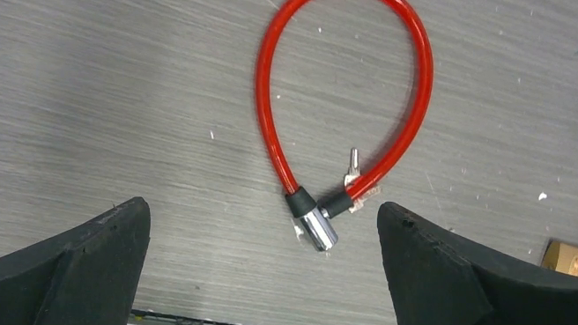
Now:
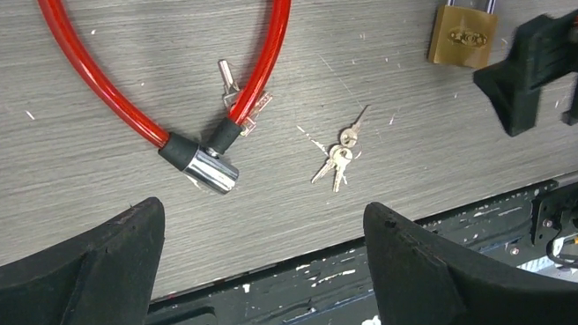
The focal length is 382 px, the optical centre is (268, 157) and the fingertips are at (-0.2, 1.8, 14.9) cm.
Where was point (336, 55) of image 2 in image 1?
[438, 178]
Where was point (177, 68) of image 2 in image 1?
[321, 142]
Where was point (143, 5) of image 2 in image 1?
[317, 92]
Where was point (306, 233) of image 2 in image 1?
[366, 322]
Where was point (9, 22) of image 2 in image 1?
[231, 71]
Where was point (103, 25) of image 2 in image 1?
[286, 94]
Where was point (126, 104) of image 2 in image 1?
[278, 148]
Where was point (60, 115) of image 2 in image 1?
[230, 143]
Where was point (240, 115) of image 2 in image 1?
[355, 194]
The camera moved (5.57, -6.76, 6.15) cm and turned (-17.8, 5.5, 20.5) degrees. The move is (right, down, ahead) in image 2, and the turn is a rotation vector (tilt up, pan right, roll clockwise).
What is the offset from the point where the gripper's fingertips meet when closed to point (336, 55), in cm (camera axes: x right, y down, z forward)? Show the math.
Same point in image 1: (438, 178)
Lens distortion: small
Without the rotation = (438, 178) rotated by (17.8, -5.5, -20.5) degrees = (379, 4)
Parallax in y = 4 - 55 = -51 px
Pixels from centre = 4 - 157 = -153 px
Depth = (focal length · move down - pixels from centre · move ahead) / parallax = (382 · (-6.76) - (-153) · 6.15) / (-51) = (-2582.32 - (-940.95)) / (-51) = -1641.37 / (-51) = 32.2 cm
Right of the camera = (x - centre x) · depth / focal length = (336 - 268) · 32.2 / 382 = 5.7 cm
Down from the camera = (y - centre y) · depth / focal length = (55 - 157) · 32.2 / 382 = -8.6 cm
Offset = (right, down, depth) - fingertips = (5.7, -8.6, 32.2) - (-0.2, 1.8, 14.9) = (5.9, -10.4, 17.3) cm
Between the fingers? no
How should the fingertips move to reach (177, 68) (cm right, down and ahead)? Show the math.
Same point in image 1: (321, 142)
Lens distortion: small
Without the rotation = (321, 142) rotated by (17.8, -5.5, -20.5) degrees = (256, 8)
Parallax in x = 256 - 177 = 79 px
Pixels from centre = 256 - 268 = -12 px
Depth = (focal length · move right - pixels from centre · move ahead) / parallax = (382 · 5.57 - (-12) · 6.15) / 79 = (2127.74 - (-73.8)) / 79 = 2201.54 / 79 = 27.9 cm
Right of the camera = (x - centre x) · depth / focal length = (177 - 268) · 27.9 / 382 = -6.6 cm
Down from the camera = (y - centre y) · depth / focal length = (68 - 157) · 27.9 / 382 = -6.5 cm
Offset = (right, down, depth) - fingertips = (-6.6, -6.5, 27.9) - (-0.2, 1.8, 14.9) = (-6.4, -8.3, 13.0) cm
Between the fingers? no
